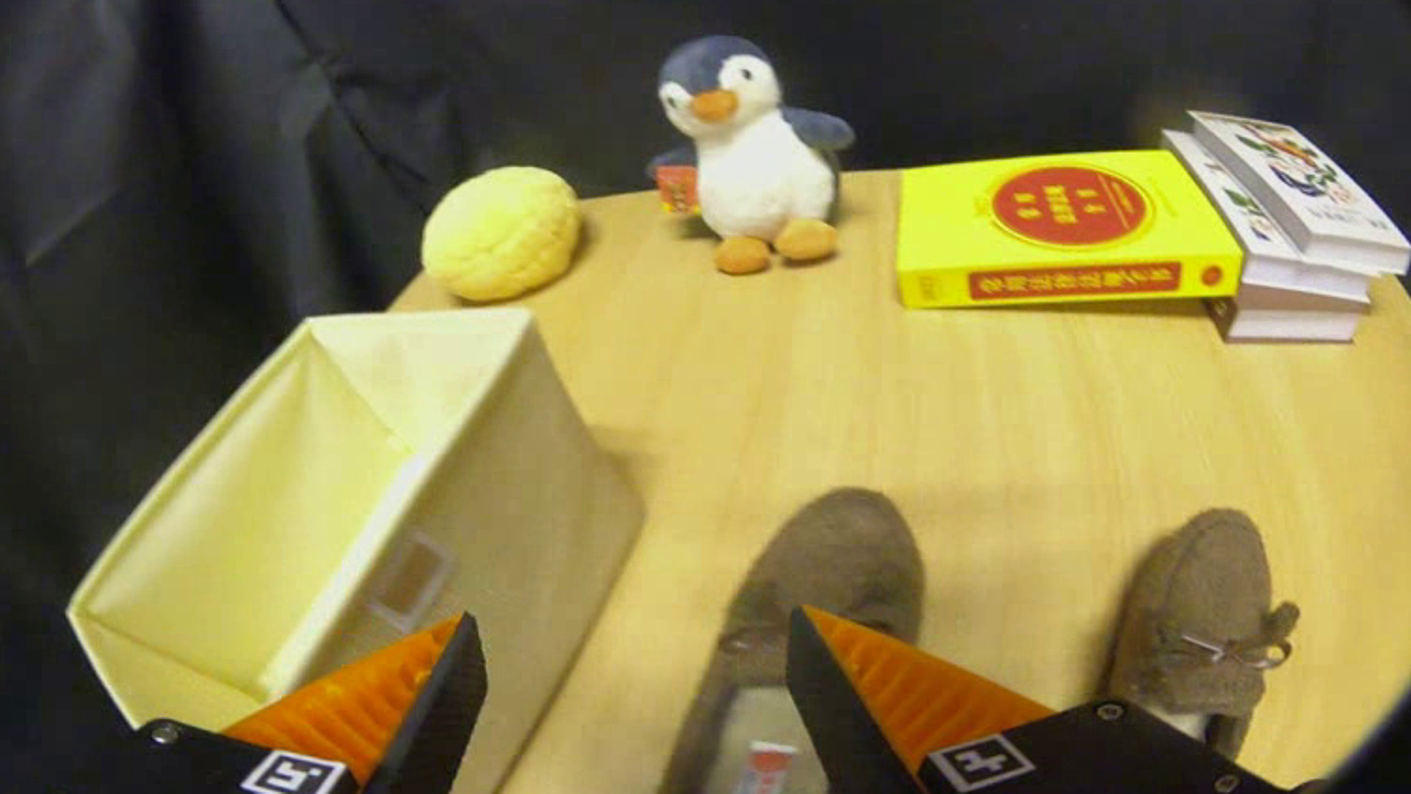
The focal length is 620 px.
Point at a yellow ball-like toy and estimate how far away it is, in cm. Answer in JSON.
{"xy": [501, 233], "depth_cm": 55.5}
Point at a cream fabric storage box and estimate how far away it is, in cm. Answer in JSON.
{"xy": [348, 519], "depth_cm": 40.0}
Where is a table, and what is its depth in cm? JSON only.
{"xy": [1025, 462], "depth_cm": 30.3}
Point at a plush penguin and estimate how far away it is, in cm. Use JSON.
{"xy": [747, 152], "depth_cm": 47.8}
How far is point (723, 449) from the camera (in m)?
0.392
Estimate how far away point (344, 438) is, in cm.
39.6
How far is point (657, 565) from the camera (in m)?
0.339
